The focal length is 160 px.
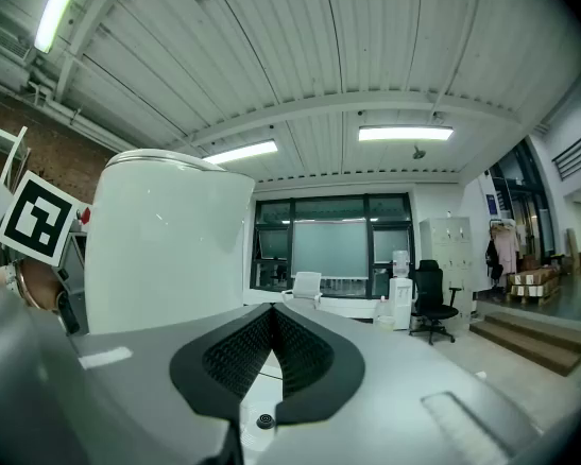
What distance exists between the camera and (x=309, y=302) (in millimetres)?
2283

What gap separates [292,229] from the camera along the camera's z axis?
3.604 meters

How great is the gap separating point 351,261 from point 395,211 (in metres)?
1.464

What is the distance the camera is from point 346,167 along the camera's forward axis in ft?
9.418

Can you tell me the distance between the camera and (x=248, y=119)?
5.314 feet

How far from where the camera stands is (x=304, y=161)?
2.752 meters

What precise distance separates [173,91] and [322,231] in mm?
3435

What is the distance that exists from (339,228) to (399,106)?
247.8 cm

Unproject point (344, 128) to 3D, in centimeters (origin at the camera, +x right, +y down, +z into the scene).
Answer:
(76.0, -140.1, 191.3)

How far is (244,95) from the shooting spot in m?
1.389

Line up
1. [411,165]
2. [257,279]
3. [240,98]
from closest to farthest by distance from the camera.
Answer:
[240,98] → [411,165] → [257,279]

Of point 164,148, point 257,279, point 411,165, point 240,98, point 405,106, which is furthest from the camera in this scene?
point 257,279

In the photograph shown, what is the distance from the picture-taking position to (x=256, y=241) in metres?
3.768

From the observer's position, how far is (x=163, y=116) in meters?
1.454

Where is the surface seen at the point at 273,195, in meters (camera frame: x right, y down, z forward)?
(-0.399, -0.874, 3.728)

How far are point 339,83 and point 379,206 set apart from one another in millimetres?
2649

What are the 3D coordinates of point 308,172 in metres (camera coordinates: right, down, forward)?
(0.379, -1.220, 3.140)

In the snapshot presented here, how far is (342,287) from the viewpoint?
315.3cm

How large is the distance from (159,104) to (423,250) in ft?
15.156

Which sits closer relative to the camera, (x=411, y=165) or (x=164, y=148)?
(x=164, y=148)

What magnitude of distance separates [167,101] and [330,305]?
404.3 centimetres

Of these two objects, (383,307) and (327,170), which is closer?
(383,307)

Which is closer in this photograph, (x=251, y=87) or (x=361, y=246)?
(x=251, y=87)
